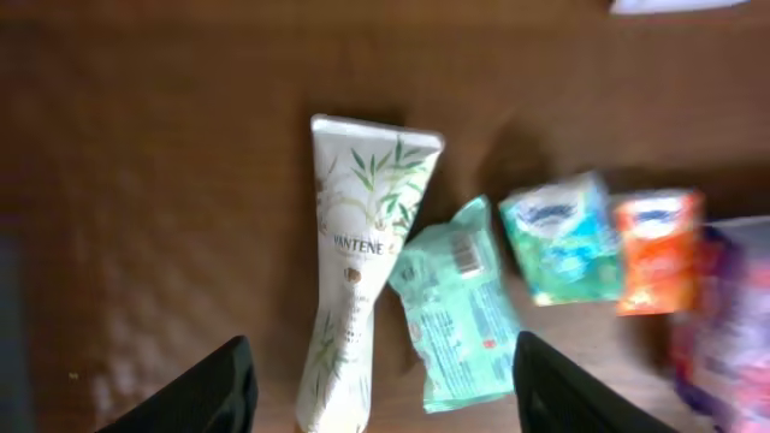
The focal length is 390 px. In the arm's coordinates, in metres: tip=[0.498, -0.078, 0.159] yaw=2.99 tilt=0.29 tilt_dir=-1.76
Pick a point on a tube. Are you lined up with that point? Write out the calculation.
Tube: pixel (362, 277)
Spot straight below the gripper: (381, 241)
Gap right in the image ≈ -0.010 m
Gap up in the image ≈ -0.019 m
Image right, in the arm's axes = (cos(yaw), sin(yaw)) = (cos(2.99), sin(2.99)) = (-0.989, 0.151)
Image up, in the arm's axes = (-sin(yaw), cos(yaw)) = (-0.151, -0.989)
Move = gap right × image right + gap up × image up = -0.010 × (-0.989, 0.151) + (-0.019) × (-0.151, -0.989) = (0.013, 0.017) m
Target = tip + move = (0.498, -0.078) + (0.013, 0.017) = (0.511, -0.061) m
Distance to move = √(0.013² + 0.017²) = 0.021 m
Lined up (within 0.02 m)? 0.021 ≥ 0.02, so no
